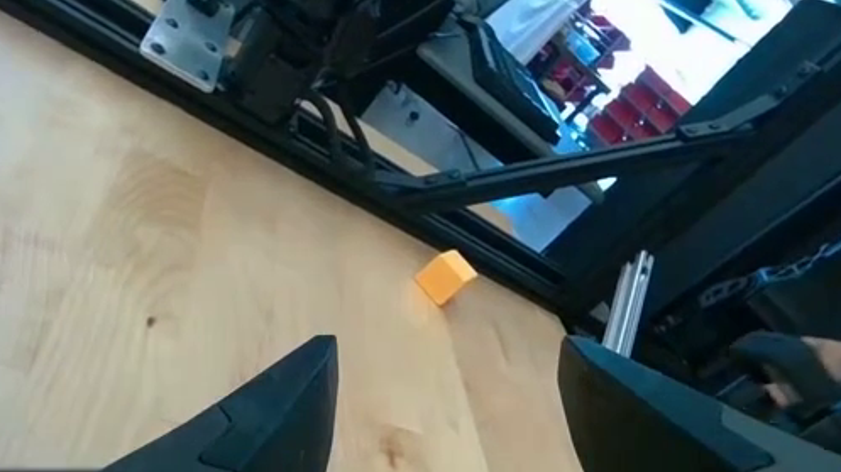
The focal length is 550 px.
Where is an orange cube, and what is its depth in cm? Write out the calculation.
Location: (444, 279)
Edge pixels: (425, 294), (463, 259)
Size in the image = √((463 - 425)² + (294 - 259)²) = 52 px
Actual size ≈ 4.0 cm
Distance = focal length × actual size / size in the image = 550 × 4.0 / 52 = 42.3 cm
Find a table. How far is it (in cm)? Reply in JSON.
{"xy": [51, 268], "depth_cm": 22.2}
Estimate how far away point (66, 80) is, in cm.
31.0
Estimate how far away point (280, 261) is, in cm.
32.5
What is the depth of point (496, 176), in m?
0.456
